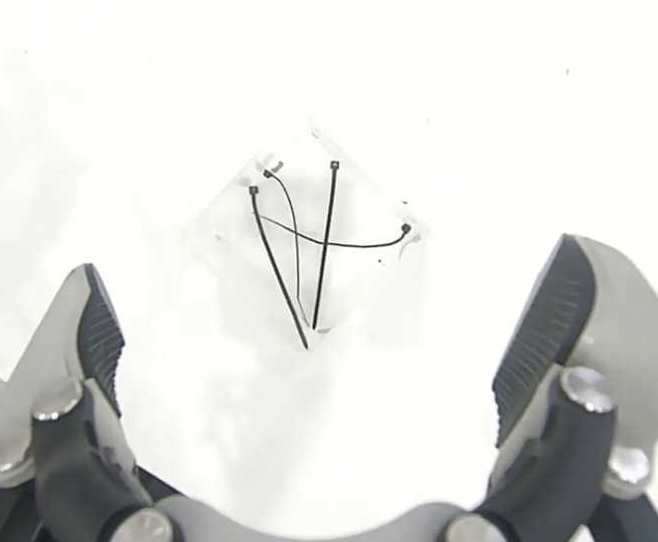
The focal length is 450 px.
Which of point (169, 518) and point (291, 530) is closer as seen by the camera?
point (169, 518)

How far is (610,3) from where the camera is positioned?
0.760 ft

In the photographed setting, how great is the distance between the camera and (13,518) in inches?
3.05

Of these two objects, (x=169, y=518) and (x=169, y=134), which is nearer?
(x=169, y=518)

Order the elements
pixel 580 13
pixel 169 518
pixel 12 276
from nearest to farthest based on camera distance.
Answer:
1. pixel 169 518
2. pixel 580 13
3. pixel 12 276

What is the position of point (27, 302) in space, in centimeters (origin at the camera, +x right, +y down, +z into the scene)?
(-19.6, 1.9, 28.1)

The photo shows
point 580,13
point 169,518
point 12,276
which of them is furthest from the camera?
point 12,276

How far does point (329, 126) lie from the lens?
25.2cm

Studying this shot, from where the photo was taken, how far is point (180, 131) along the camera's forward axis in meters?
0.258

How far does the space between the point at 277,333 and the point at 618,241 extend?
201 millimetres

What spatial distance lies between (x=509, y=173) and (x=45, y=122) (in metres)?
0.281

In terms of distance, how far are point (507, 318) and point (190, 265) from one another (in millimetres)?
191

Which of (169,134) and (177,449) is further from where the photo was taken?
(177,449)

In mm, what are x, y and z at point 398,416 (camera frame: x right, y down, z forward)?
(41, 86, 277)

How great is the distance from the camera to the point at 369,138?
0.824 feet

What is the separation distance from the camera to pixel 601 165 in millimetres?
246

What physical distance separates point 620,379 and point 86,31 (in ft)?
1.012

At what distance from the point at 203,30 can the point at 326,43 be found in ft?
0.240

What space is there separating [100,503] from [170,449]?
0.247 m

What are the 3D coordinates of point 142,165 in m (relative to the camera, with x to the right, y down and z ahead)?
(-0.115, -0.065, 0.262)

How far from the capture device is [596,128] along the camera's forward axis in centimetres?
24.3

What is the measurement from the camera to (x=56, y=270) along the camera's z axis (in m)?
0.277

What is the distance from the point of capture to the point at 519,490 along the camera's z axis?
69 millimetres
